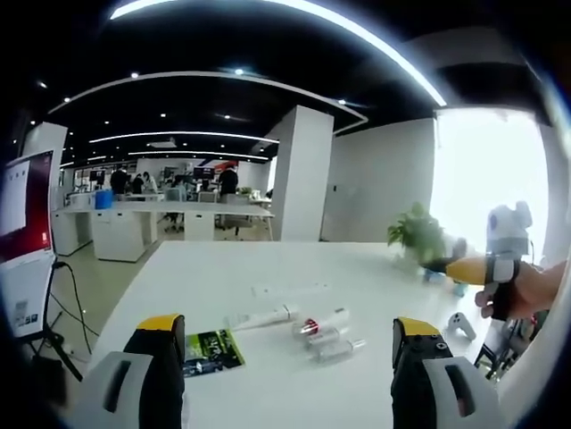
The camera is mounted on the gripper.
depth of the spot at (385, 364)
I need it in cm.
31.0 cm.
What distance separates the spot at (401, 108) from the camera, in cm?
201.8 cm.
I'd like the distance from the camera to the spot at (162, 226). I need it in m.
3.845 m.
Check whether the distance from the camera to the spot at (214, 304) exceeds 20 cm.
Yes.
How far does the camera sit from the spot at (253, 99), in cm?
281.2 cm.
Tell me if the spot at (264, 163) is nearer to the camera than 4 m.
No.
